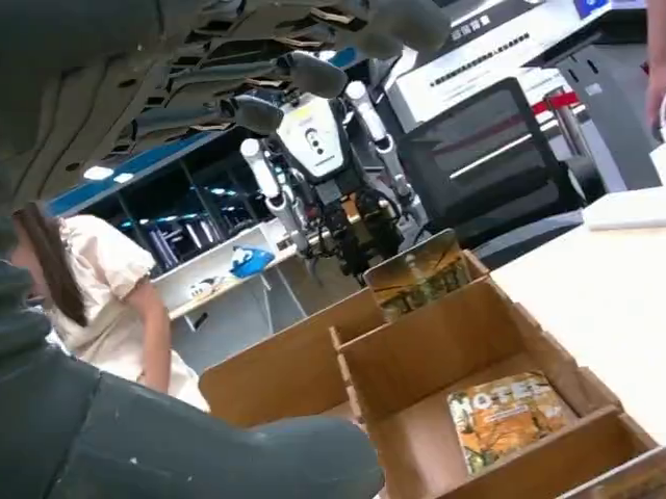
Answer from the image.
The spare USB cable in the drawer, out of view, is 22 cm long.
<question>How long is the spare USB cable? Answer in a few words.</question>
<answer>22 cm</answer>
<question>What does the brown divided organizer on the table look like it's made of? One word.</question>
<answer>Wood</answer>
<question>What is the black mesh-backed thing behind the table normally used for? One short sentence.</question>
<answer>It's a chair, used for sitting on.</answer>
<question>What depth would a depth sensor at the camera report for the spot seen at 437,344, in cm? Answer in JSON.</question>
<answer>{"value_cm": 27.0}</answer>
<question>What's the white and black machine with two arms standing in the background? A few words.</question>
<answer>A humanoid-style robot</answer>
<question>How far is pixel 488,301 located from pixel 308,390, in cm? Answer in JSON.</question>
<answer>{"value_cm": 13.2}</answer>
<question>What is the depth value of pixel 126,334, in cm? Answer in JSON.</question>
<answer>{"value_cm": 109.2}</answer>
